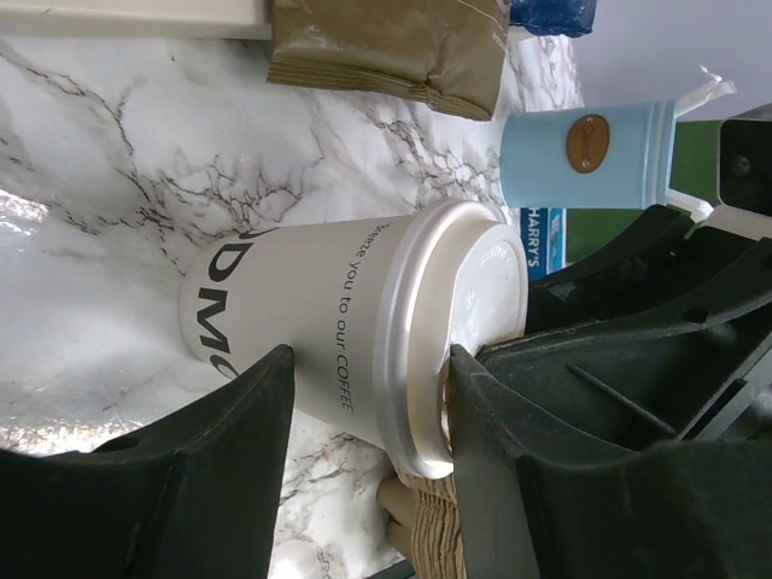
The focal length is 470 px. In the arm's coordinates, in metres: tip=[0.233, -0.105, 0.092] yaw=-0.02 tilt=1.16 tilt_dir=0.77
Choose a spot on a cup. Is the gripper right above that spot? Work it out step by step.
Cup: at (594, 157)
Where the gripper would land: (194, 323)
Error right in the picture ≈ 0.380 m
Error up in the picture ≈ 0.098 m
Picture right, in the arm's axes = (cos(yaw), sin(yaw)) = (cos(-0.02), sin(-0.02)) = (1.000, -0.020)
Picture up, in the arm's axes = (-sin(yaw), cos(yaw)) = (0.020, 1.000)
Move = error right · picture right + error up · picture up = 0.380 · (1.000, -0.020) + 0.098 · (0.020, 1.000) = (0.382, 0.090) m
Goal = tip + move = (0.233, -0.105) + (0.382, 0.090) = (0.615, -0.015) m
Length of the move = √(0.382² + 0.090²) = 0.392 m
Lined up (within 0.02 m)? 0.392 ≥ 0.02, so no
